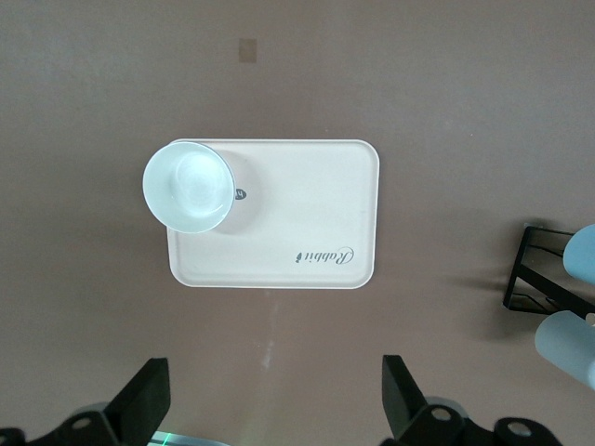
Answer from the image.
Work out how much the end effector should move sideways and vertically to point at the light blue cup at (579, 251). Answer in a sentence.
Answer: Slide 34.9 centimeters to the right and 0.9 centimeters up.
Would the gripper still be short of the light blue cup at (579, 251) after advancing 20 centimeters in the direction it points? (yes/no)
Answer: yes
